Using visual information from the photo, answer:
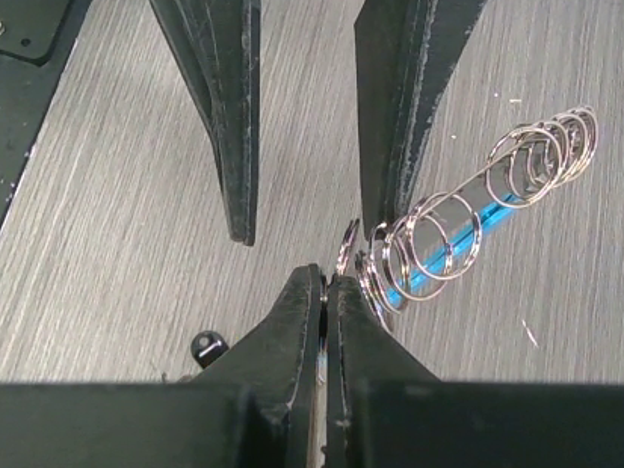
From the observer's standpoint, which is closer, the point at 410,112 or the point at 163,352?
the point at 410,112

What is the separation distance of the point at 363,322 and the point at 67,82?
1.214 ft

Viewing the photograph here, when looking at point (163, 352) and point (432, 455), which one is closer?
point (432, 455)

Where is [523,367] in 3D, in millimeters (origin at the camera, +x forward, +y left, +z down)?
(430, -155, 98)

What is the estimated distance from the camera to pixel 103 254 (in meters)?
0.391

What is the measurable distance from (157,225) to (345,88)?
17.2 centimetres

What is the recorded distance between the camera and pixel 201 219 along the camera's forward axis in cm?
40.7

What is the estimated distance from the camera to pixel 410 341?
0.417 m

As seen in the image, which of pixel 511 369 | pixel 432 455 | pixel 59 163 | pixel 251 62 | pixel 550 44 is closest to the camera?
pixel 432 455

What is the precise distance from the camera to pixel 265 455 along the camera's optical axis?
4.7cm

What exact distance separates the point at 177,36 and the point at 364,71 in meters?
0.052

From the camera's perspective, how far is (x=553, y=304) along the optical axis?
444 mm

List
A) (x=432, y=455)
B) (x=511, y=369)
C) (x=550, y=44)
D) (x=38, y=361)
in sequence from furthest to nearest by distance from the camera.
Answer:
(x=550, y=44) > (x=511, y=369) > (x=38, y=361) > (x=432, y=455)

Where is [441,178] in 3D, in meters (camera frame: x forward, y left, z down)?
(0.447, -0.099, -0.042)

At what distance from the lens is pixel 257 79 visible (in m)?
0.131

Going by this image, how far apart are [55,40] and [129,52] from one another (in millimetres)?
49

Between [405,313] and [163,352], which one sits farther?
[405,313]

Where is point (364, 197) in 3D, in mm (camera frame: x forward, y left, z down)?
(161, -14, -10)

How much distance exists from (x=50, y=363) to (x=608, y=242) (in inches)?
16.36

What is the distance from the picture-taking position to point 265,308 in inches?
15.89

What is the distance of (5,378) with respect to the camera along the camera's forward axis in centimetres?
36.7

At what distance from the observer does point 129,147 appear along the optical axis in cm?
40.8

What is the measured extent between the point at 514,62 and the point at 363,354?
44.9 cm
